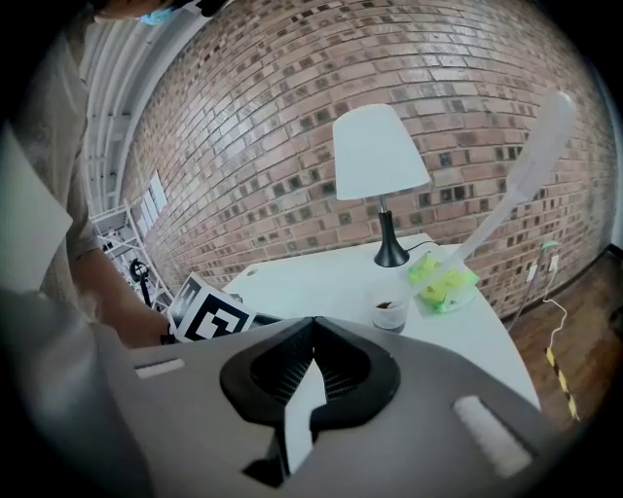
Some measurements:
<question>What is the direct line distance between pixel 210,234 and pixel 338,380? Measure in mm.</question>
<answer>roughly 941 millimeters</answer>
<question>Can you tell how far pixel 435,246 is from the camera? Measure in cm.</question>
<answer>roughly 34.7 centimeters</answer>
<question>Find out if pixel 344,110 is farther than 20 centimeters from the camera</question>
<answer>yes</answer>
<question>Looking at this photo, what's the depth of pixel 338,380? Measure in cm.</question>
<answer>roughly 7.2 centimeters</answer>
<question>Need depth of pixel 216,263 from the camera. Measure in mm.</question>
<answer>roughly 856 millimeters</answer>
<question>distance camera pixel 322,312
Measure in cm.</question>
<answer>roughly 29.2 centimeters</answer>
